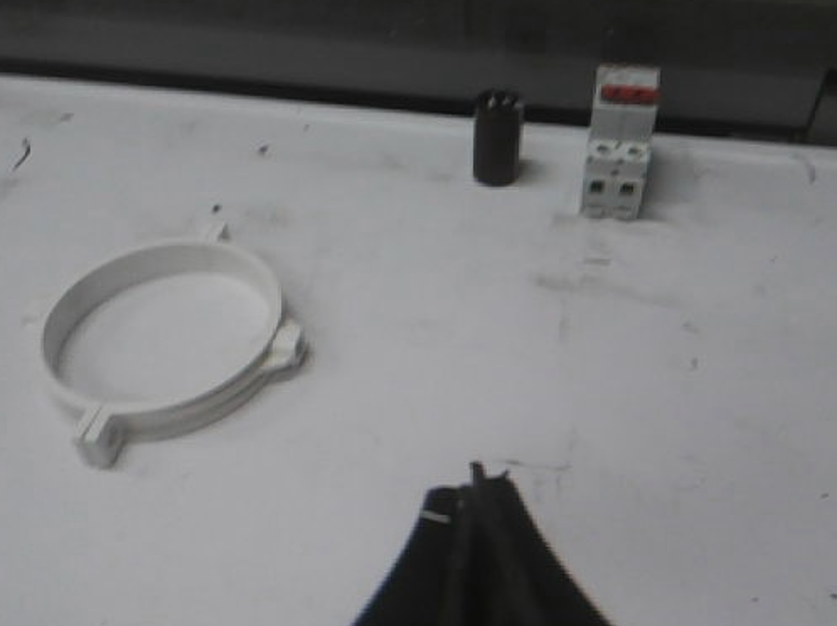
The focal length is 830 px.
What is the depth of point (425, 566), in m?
0.09
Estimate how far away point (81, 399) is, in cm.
38.1
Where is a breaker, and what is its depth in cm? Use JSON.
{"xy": [627, 88], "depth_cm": 46.3}
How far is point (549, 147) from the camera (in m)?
0.55
